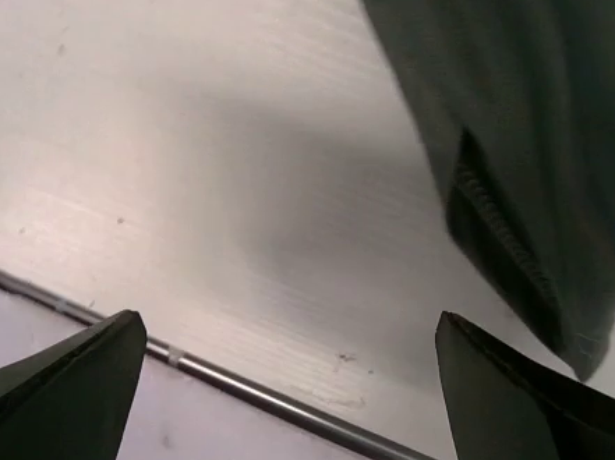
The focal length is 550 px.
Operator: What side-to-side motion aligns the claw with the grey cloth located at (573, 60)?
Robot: 6.9 cm right
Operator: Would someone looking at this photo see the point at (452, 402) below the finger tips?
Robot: yes
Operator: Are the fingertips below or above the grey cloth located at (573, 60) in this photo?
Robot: below
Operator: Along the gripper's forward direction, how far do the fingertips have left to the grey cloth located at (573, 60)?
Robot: ~4.0 cm
